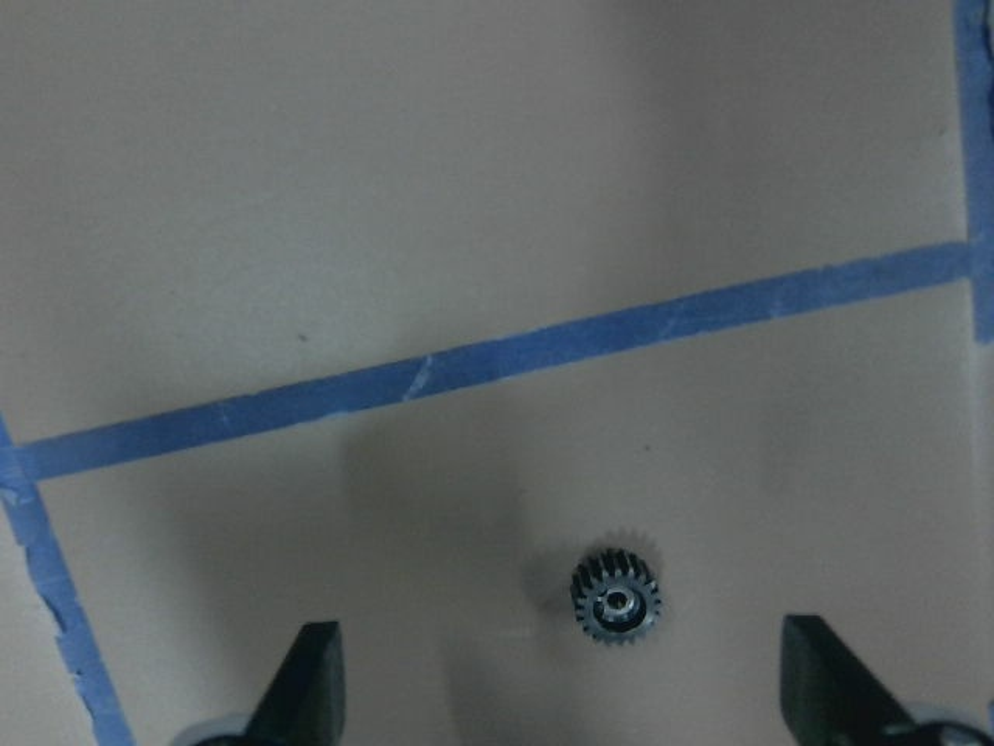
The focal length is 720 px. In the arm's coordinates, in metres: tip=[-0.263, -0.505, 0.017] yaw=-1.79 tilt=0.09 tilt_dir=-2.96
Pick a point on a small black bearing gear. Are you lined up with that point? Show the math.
Small black bearing gear: pixel (615, 589)
Where the gripper would land: (546, 577)
Gap right in the image ≈ 0.018 m
Gap up in the image ≈ -0.001 m
Image right, in the arm's axes = (cos(yaw), sin(yaw)) = (cos(-1.79), sin(-1.79)) = (-0.217, -0.976)
Image up, in the arm's axes = (-sin(yaw), cos(yaw)) = (0.976, -0.217)
Move = gap right × image right + gap up × image up = 0.018 × (-0.217, -0.976) + (-0.001) × (0.976, -0.217) = (-0.005, -0.017) m
Goal = tip + move = (-0.263, -0.505) + (-0.005, -0.017) = (-0.268, -0.522) m
Length of the move = √((-0.005)² + (-0.017)²) = 0.018 m
Lined up (within 0.02 m)? 0.018 < 0.02, so yes
